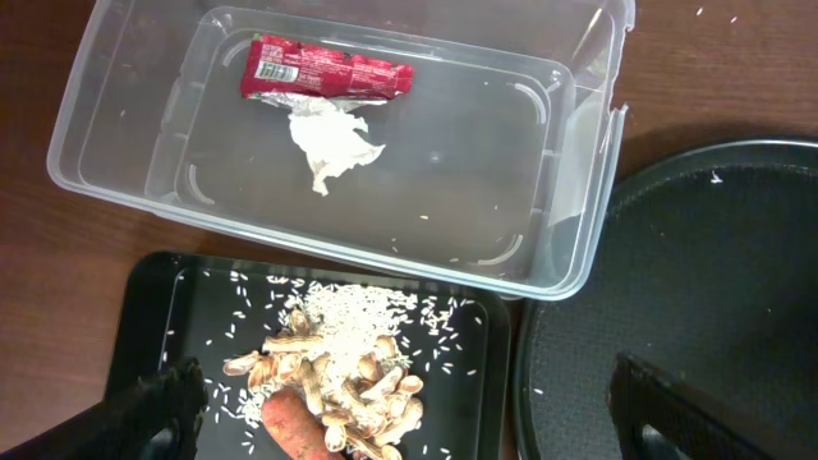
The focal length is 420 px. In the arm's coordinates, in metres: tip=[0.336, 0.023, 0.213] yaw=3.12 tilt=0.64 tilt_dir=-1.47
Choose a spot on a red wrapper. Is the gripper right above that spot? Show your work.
Red wrapper: pixel (297, 68)
Where the gripper would land: (434, 328)
Gap right in the image ≈ -0.113 m
Gap up in the image ≈ 0.209 m
Image right, in the arm's axes = (cos(yaw), sin(yaw)) = (cos(3.12), sin(3.12)) = (-1.000, 0.022)
Image up, in the arm's axes = (-sin(yaw), cos(yaw)) = (-0.022, -1.000)
Move = gap right · image right + gap up · image up = -0.113 · (-1.000, 0.022) + 0.209 · (-0.022, -1.000) = (0.108, -0.211) m
New position = tip + move = (0.336, 0.023) + (0.108, -0.211) = (0.444, -0.188) m
Length of the move = √(0.108² + (-0.211)²) = 0.237 m
Lined up (within 0.02 m)? 0.237 ≥ 0.02, so no
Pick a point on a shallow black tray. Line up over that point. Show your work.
Shallow black tray: pixel (183, 300)
Where the gripper would land: (434, 328)
Gap right in the image ≈ -0.200 m
Gap up in the image ≈ 0.019 m
Image right, in the arm's axes = (cos(yaw), sin(yaw)) = (cos(3.12), sin(3.12)) = (-1.000, 0.022)
Image up, in the arm's axes = (-sin(yaw), cos(yaw)) = (-0.022, -1.000)
Move = gap right · image right + gap up · image up = -0.200 · (-1.000, 0.022) + 0.019 · (-0.022, -1.000) = (0.200, -0.023) m
New position = tip + move = (0.336, 0.023) + (0.200, -0.023) = (0.536, 0.000) m
Length of the move = √(0.200² + (-0.023)²) = 0.201 m
Lined up already (within 0.02 m)? 0.201 ≥ 0.02, so no
